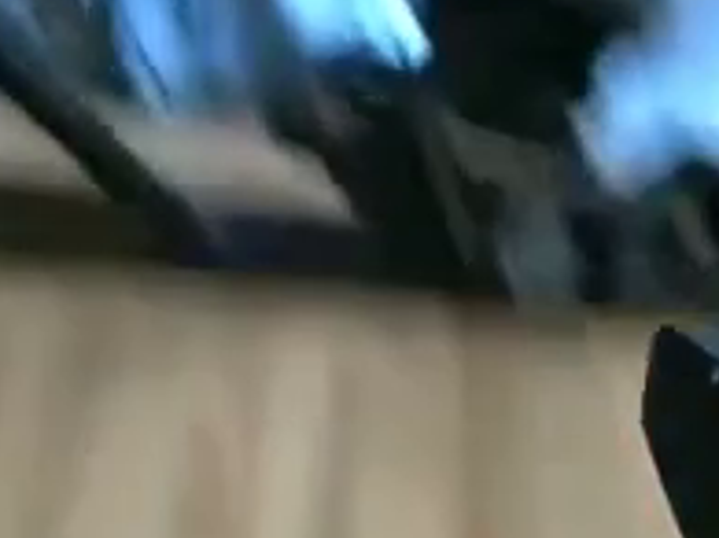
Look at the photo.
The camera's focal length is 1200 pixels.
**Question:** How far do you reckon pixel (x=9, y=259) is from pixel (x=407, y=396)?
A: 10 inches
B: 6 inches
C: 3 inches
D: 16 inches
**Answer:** A

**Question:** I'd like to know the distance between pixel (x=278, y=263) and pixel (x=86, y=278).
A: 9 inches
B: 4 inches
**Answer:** B

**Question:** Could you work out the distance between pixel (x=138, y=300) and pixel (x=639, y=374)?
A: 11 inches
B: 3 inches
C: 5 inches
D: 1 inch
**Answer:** A

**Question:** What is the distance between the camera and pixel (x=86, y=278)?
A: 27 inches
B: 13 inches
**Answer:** A

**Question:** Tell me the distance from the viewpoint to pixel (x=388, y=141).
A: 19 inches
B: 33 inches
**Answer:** A

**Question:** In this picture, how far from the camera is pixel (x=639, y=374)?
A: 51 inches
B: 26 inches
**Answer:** B

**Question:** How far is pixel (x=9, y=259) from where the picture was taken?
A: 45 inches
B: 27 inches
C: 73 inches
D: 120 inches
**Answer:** B

